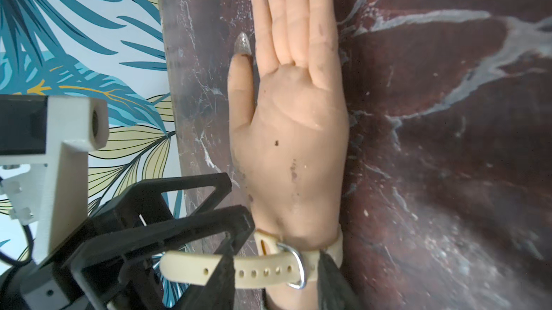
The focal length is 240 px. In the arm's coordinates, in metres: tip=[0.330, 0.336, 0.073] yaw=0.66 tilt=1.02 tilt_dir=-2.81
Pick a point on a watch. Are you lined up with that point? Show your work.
Watch: pixel (256, 272)
Where the gripper would land if it went straight down: (371, 219)
Offset right in the picture ≈ -0.017 m
Offset up in the picture ≈ -0.016 m
Picture right, in the arm's axes = (cos(yaw), sin(yaw)) = (cos(0.66), sin(0.66)) = (0.790, 0.613)
Picture up, in the arm's axes = (-sin(yaw), cos(yaw)) = (-0.613, 0.790)
Move = offset right × picture right + offset up × picture up = -0.017 × (0.790, 0.613) + (-0.016) × (-0.613, 0.790) = (-0.004, -0.023) m
New position = tip + move = (0.330, 0.336) + (-0.004, -0.023) = (0.326, 0.313) m
Distance to move = √((-0.004)² + (-0.023)²) = 0.023 m
Lined up (within 0.02 m)? 0.023 ≥ 0.02, so no
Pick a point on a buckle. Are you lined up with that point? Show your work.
Buckle: pixel (294, 266)
Where the gripper would land if it went straight down: (371, 219)
Offset right in the picture ≈ -0.011 m
Offset up in the picture ≈ -0.016 m
Picture right, in the arm's axes = (cos(yaw), sin(yaw)) = (cos(0.66), sin(0.66)) = (0.790, 0.613)
Picture up, in the arm's axes = (-sin(yaw), cos(yaw)) = (-0.613, 0.790)
Move = offset right × picture right + offset up × picture up = -0.011 × (0.790, 0.613) + (-0.016) × (-0.613, 0.790) = (0.001, -0.019) m
New position = tip + move = (0.330, 0.336) + (0.001, -0.019) = (0.331, 0.317) m
Distance to move = √(0.001² + (-0.019)²) = 0.019 m
Lined up (within 0.02 m)? 0.019 < 0.02, so yes
